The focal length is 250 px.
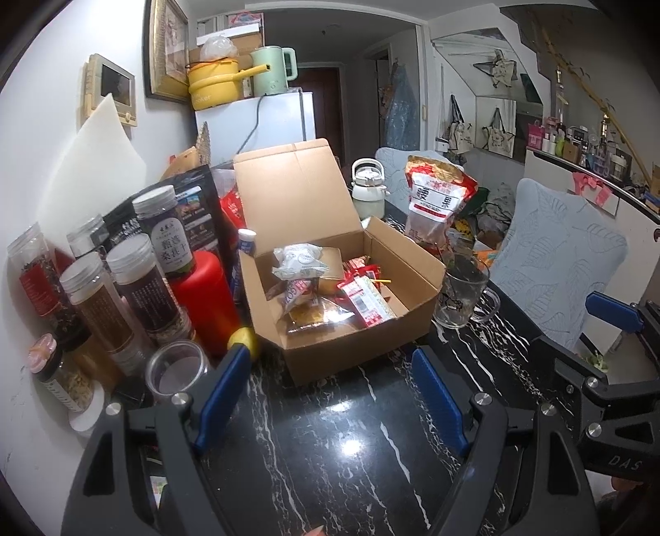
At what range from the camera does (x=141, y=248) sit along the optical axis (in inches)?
8.22

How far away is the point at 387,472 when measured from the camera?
0.226 meters

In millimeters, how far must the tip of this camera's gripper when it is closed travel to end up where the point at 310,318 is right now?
278

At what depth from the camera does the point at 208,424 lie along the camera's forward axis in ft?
0.227

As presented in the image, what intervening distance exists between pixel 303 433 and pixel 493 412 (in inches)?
10.84

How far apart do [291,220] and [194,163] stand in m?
0.223

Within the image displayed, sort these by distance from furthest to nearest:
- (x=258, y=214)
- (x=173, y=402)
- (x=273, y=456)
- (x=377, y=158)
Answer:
(x=377, y=158)
(x=258, y=214)
(x=273, y=456)
(x=173, y=402)

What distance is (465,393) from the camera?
7.9 cm

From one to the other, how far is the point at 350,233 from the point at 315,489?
45.4cm

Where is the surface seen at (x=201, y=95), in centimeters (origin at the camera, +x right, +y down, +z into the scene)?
(-51.9, -74.2, 72.6)

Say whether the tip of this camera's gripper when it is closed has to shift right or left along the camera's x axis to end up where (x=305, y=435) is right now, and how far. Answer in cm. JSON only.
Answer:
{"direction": "left", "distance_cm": 3.0}

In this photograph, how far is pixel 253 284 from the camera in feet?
1.198

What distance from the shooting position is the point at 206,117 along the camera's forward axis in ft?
2.672

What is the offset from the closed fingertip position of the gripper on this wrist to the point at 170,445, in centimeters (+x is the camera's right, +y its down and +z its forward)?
(-4.7, 1.5, -7.8)

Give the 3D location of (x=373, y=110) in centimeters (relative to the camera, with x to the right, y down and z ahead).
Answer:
(57.3, -218.2, 272.2)

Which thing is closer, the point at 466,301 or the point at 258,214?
the point at 466,301

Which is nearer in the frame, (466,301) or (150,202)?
(150,202)

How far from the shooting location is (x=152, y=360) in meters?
0.240

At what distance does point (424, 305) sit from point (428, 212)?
0.807ft

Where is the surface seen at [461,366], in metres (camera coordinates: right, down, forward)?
(0.205, 0.135, 0.336)

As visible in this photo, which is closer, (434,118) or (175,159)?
(175,159)

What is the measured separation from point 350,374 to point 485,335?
0.249 metres

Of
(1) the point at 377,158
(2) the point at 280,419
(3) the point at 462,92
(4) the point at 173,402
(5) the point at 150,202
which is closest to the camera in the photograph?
(4) the point at 173,402

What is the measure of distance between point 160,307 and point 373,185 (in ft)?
2.077

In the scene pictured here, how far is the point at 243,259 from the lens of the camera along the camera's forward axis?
0.416 meters

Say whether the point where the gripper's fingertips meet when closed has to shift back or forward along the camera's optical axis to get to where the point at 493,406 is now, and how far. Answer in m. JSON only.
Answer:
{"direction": "back", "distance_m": 0.063}

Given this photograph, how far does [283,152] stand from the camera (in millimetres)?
523
